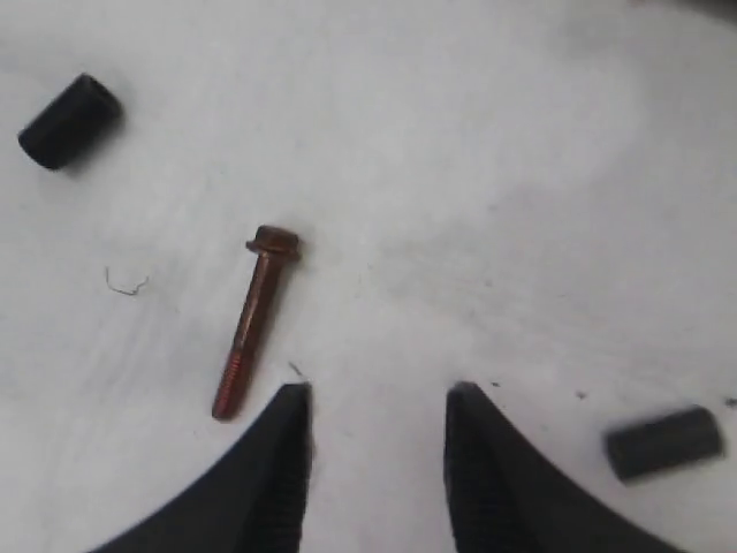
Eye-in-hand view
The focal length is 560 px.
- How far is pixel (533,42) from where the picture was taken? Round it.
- 0.18 m.
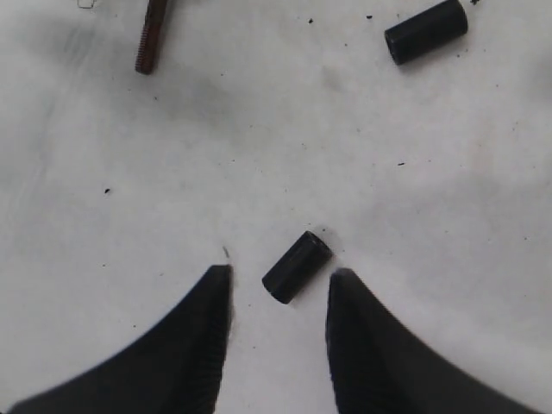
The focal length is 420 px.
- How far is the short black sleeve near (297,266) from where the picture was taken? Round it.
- 0.20 m.
